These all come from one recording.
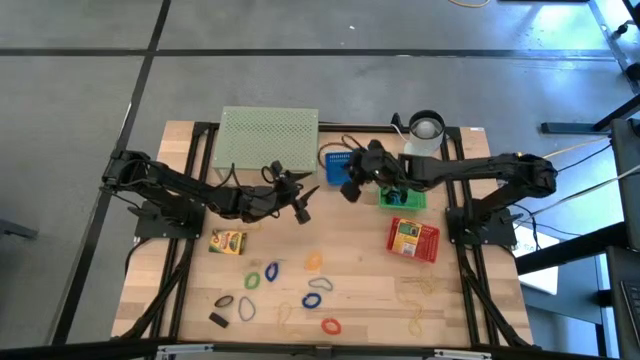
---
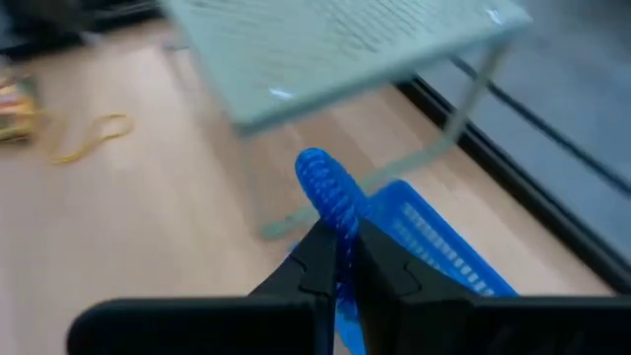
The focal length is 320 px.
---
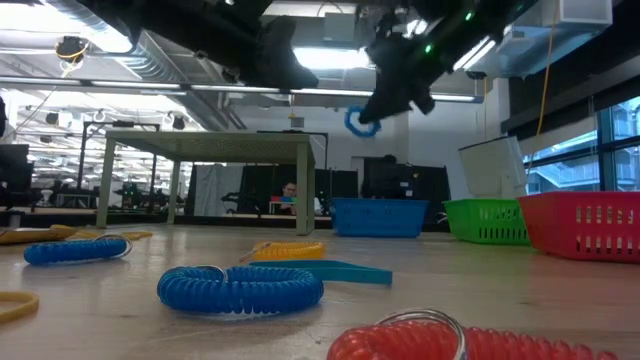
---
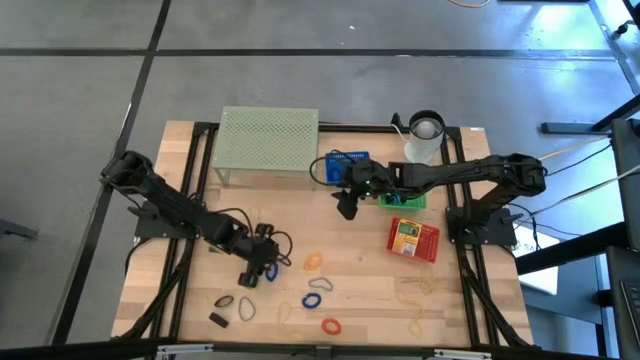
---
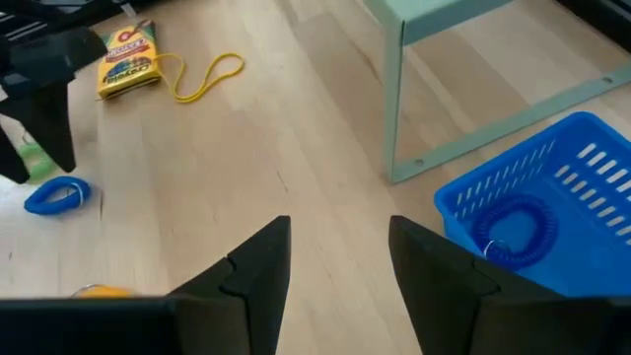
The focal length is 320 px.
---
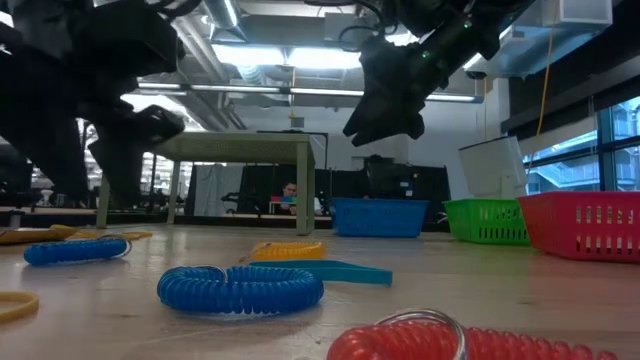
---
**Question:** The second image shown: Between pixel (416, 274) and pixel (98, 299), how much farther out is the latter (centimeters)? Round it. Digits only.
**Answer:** 19

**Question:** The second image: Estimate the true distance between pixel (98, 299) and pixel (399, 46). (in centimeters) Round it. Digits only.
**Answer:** 29

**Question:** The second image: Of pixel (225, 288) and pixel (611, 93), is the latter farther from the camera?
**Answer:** Yep

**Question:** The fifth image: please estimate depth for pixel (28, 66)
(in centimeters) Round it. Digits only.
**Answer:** 20

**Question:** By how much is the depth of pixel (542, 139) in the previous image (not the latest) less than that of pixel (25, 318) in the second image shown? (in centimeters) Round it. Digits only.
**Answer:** 5

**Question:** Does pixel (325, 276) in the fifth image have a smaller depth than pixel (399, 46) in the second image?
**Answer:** Nope

